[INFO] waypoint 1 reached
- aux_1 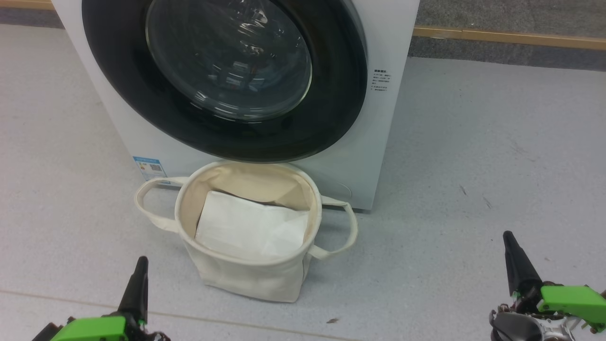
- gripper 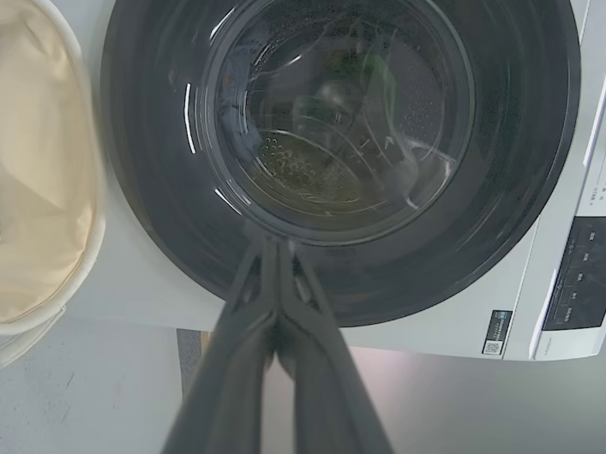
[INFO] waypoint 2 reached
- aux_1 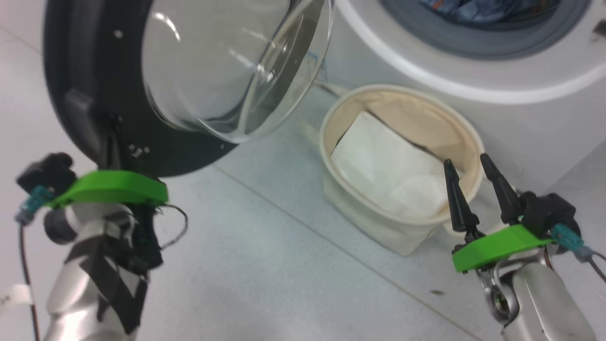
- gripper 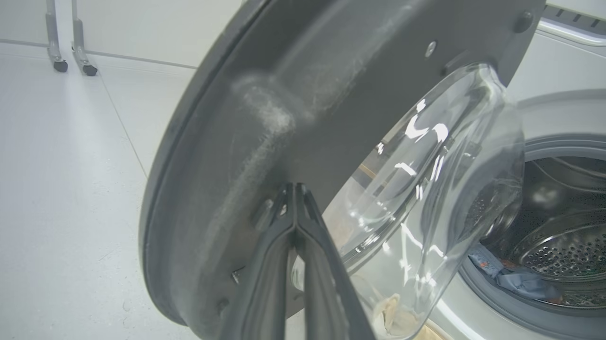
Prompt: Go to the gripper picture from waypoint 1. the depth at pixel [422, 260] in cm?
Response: 47.7 centimeters

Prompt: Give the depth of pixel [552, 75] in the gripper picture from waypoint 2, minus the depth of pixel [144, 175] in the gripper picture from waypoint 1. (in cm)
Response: -14.6 centimeters

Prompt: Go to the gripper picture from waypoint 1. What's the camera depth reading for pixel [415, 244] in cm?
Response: 47.8 centimeters

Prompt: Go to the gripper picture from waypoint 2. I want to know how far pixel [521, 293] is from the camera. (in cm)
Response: 41.1 centimeters

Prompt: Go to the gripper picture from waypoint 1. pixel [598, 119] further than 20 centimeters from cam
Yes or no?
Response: yes

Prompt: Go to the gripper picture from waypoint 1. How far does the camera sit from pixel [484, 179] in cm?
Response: 44.5 centimeters

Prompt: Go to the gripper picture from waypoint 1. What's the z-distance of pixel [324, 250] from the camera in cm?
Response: 49.3 centimeters

